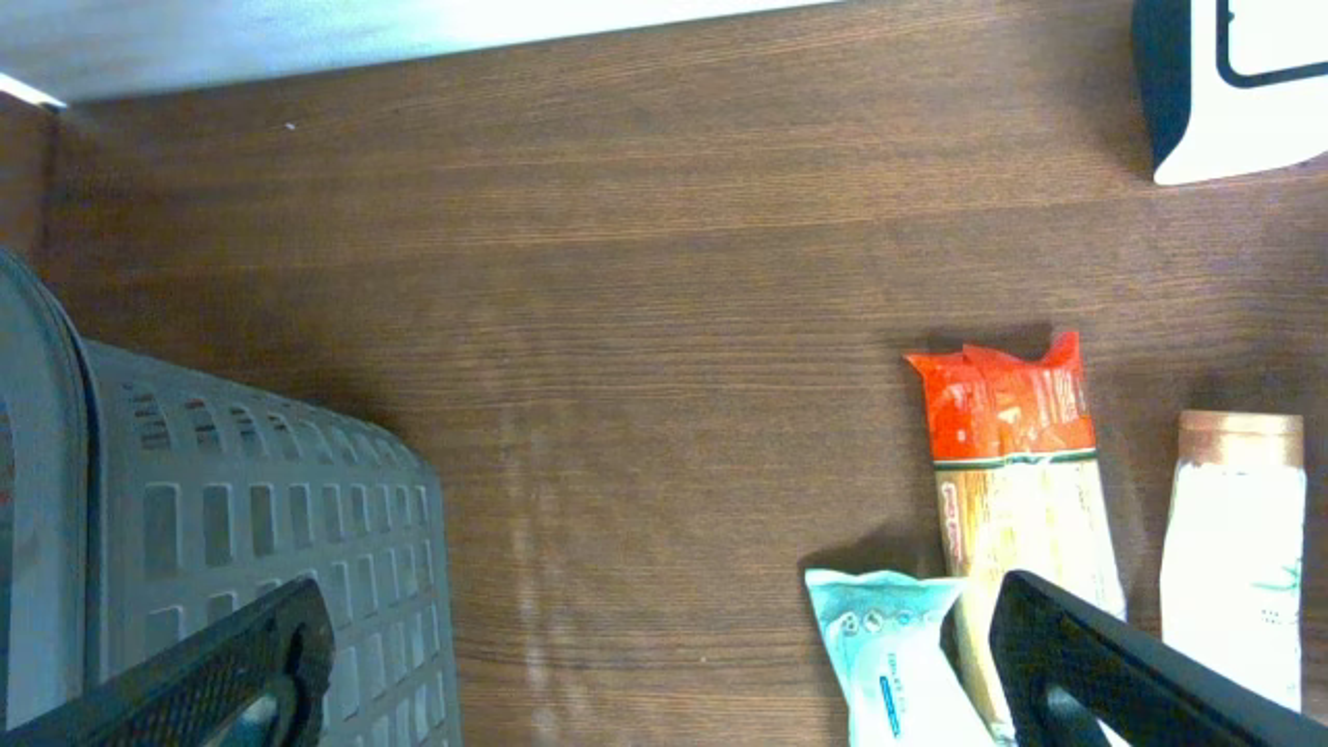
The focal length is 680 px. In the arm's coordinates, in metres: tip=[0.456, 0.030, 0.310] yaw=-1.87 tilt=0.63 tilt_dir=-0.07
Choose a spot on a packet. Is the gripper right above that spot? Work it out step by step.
Packet: at (1007, 405)
Spot straight below the gripper: (753, 514)
Gap right in the image ≈ 0.135 m
Gap up in the image ≈ 0.059 m
Image right, in the arm's axes = (cos(yaw), sin(yaw)) = (cos(-1.87), sin(-1.87)) = (-0.295, -0.956)
Image up, in the arm's axes = (-sin(yaw), cos(yaw)) = (0.956, -0.295)
Move = gap right · image right + gap up · image up = 0.135 · (-0.295, -0.956) + 0.059 · (0.956, -0.295) = (0.017, -0.146) m
Target = tip + move = (0.456, 0.030) + (0.017, -0.146) = (0.473, -0.116) m
Distance to move = √(0.017² + (-0.146)²) = 0.147 m
Lined up (within 0.02 m)? 0.147 ≥ 0.02, so no
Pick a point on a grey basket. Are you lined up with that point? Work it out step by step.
Grey basket: at (256, 490)
Spot straight below the gripper: (753, 514)
Gap right in the image ≈ -0.181 m
Gap up in the image ≈ 0.013 m
Image right, in the arm's axes = (cos(yaw), sin(yaw)) = (cos(-1.87), sin(-1.87)) = (-0.295, -0.956)
Image up, in the arm's axes = (-sin(yaw), cos(yaw)) = (0.956, -0.295)
Move = gap right · image right + gap up · image up = -0.181 · (-0.295, -0.956) + 0.013 · (0.956, -0.295) = (0.066, 0.169) m
Target = tip + move = (0.456, 0.030) + (0.066, 0.169) = (0.522, 0.199) m
Distance to move = √(0.066² + 0.169²) = 0.181 m
Lined up (within 0.02 m)? 0.181 ≥ 0.02, so no
